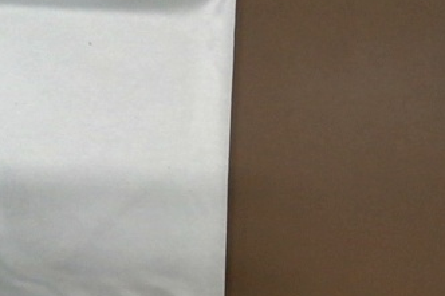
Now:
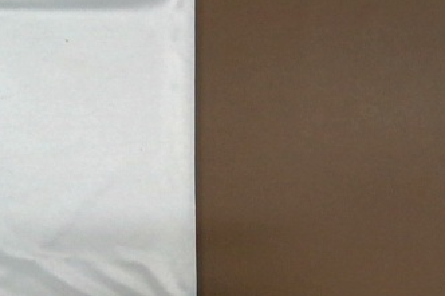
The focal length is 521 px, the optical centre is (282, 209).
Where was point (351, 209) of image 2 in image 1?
[394, 241]
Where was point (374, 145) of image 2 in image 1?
[422, 173]
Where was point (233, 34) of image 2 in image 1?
[276, 45]
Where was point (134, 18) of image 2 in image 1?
[167, 22]
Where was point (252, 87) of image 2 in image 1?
[294, 105]
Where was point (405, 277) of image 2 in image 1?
out of view
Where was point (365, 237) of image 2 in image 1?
[407, 271]
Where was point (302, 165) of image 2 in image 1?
[344, 191]
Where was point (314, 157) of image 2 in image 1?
[357, 183]
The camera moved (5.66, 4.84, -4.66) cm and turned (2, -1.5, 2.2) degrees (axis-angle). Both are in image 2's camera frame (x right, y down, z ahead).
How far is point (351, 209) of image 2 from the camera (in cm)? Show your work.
In image 1: (394, 241)
Lens distortion: small
Corrected for the turn = (394, 241) rotated by (-2, 1.5, -2.2) degrees = (410, 255)
Parallax in x = 410 − 351 = 59 px
Pixels from centre = 410 − 282 = 128 px
Depth = (focal length × move right − pixels from centre × move ahead) ÷ parallax = (521 × 5.66 − 128 × (-4.66)) ÷ 59 = (2948.86 − (-596.48)) ÷ 59 = 3545.34 ÷ 59 = 60.1 cm
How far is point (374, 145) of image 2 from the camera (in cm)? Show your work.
In image 1: (422, 173)
Lens distortion: small
Corrected for the turn = (422, 173) rotated by (-2, 1.5, -2.2) degrees = (435, 185)
Parallax in x = 435 − 374 = 61 px
Pixels from centre = 435 − 282 = 153 px
Depth = (focal length × move right − pixels from centre × move ahead) ÷ parallax = (521 × 5.66 − 153 × (-4.66)) ÷ 61 = (2948.86 − (-712.98)) ÷ 61 = 3661.84 ÷ 61 = 60.0 cm
